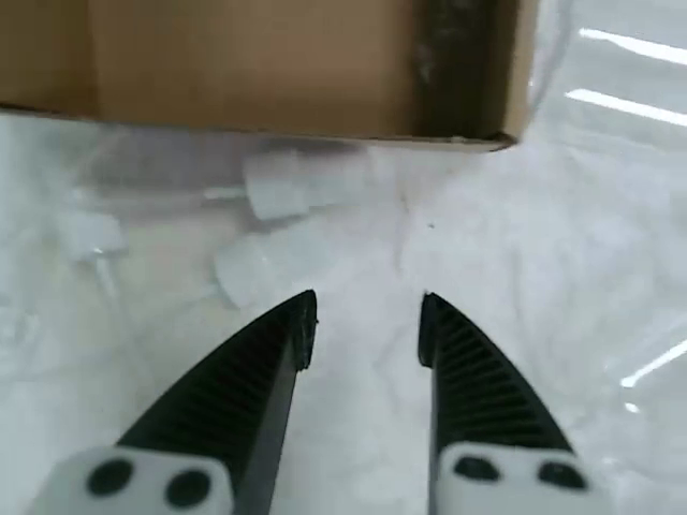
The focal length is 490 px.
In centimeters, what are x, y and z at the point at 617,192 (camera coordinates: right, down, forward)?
(9.4, -1.9, 16.3)

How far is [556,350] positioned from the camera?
176 mm

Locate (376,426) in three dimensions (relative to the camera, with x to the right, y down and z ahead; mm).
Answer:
(16, 72, 198)

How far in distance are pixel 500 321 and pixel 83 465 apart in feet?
0.473

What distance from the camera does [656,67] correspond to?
0.509 feet

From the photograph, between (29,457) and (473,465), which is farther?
(29,457)

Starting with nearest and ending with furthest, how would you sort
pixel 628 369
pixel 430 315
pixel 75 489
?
1. pixel 75 489
2. pixel 430 315
3. pixel 628 369

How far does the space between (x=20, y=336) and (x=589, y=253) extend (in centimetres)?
25.3

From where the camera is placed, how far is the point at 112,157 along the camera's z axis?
0.677ft

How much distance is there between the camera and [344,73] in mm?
178

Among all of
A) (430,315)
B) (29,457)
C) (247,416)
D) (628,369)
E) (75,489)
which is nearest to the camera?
(75,489)

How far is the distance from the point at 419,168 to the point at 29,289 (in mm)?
189

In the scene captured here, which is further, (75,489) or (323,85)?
(323,85)

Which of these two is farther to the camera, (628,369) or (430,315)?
(628,369)

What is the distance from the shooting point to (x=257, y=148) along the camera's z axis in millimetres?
190

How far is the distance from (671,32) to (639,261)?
0.074 meters

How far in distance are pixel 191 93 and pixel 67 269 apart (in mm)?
102

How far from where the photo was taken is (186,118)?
0.193m

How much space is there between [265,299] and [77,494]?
0.131m

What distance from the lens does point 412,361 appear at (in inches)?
7.46

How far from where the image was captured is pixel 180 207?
0.203m

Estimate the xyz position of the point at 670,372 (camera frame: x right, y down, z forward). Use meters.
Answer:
(0.115, 0.043, 0.168)

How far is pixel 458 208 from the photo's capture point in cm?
17.6
